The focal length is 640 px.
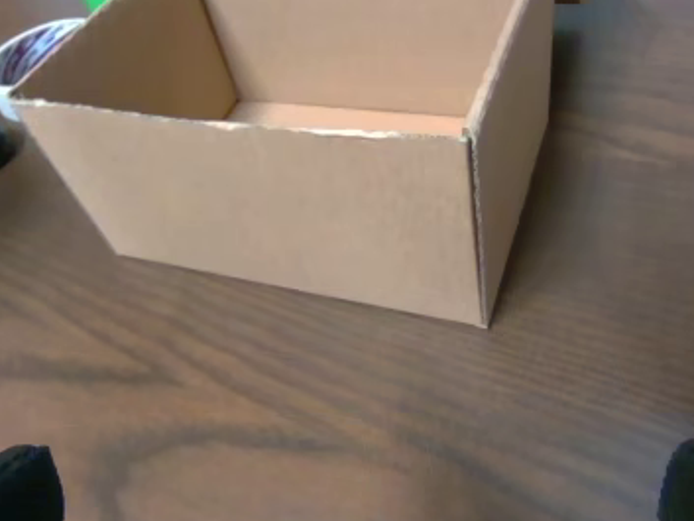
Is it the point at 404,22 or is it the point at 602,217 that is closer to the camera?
the point at 602,217

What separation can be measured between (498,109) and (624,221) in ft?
0.342

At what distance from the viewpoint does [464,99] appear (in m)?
0.333

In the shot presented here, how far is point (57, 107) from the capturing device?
0.238m

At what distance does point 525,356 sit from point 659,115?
159 mm

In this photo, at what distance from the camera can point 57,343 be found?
0.968 ft

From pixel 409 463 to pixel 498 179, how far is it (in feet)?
0.345

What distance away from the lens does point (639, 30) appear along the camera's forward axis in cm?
36.4

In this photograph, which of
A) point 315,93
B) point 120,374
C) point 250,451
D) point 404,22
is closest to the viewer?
point 250,451

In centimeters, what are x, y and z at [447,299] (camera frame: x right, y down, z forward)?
(3.9, 1.5, 24.6)

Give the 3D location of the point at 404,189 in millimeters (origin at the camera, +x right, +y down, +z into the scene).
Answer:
(18, -22, 202)

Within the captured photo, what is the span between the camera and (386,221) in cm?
21.9

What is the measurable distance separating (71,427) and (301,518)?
109 millimetres

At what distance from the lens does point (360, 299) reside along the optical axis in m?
0.271

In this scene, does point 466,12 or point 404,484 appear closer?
point 404,484

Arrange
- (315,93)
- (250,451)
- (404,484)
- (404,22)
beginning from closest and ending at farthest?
(404,484), (250,451), (404,22), (315,93)

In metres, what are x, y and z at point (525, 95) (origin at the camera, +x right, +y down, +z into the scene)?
(0.071, -0.065, 0.250)

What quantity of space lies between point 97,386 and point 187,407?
4.6cm

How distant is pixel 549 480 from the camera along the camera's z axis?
212mm

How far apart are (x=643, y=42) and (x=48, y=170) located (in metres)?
0.358

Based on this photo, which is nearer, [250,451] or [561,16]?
[250,451]

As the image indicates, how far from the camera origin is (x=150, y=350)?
281 millimetres

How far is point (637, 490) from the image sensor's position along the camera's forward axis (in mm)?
204
